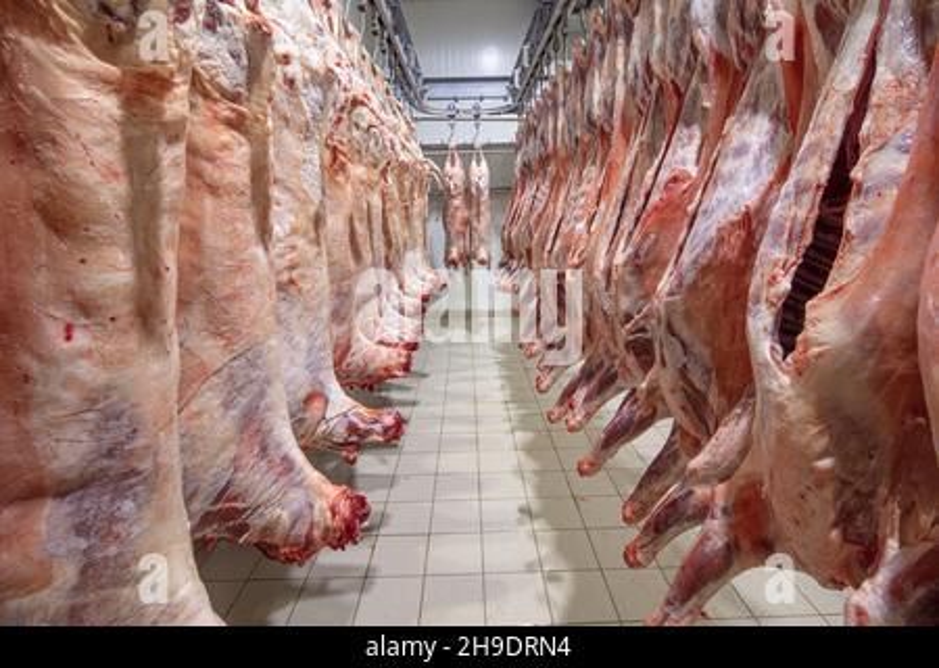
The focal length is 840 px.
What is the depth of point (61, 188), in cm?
203.2
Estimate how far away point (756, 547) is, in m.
2.40
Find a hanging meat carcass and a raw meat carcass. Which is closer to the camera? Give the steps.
Hanging meat carcass: pixel (576, 197), depth ~ 496.9 cm
Raw meat carcass: pixel (359, 226), depth ~ 430.2 cm
Depths: 430.2 < 496.9
Answer: raw meat carcass
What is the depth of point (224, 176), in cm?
258.1
